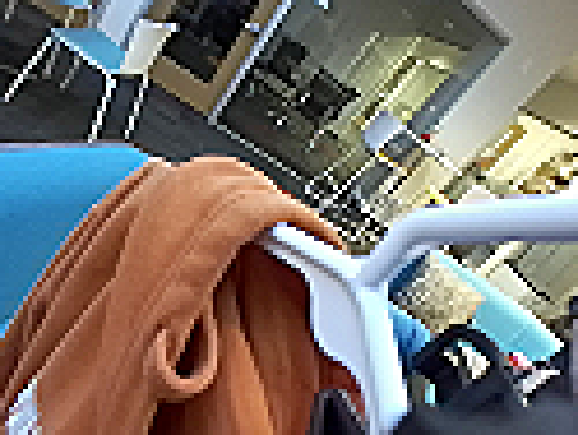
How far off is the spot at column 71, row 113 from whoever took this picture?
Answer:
about 7.4 ft
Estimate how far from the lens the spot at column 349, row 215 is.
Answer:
about 11.7 ft
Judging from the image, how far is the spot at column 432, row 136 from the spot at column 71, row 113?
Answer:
about 8.5 ft
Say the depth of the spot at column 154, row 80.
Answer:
about 11.0 ft
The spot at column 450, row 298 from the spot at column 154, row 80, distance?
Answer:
about 9.1 ft
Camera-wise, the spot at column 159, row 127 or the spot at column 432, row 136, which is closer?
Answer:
the spot at column 159, row 127
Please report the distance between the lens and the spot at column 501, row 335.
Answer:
about 6.3 ft
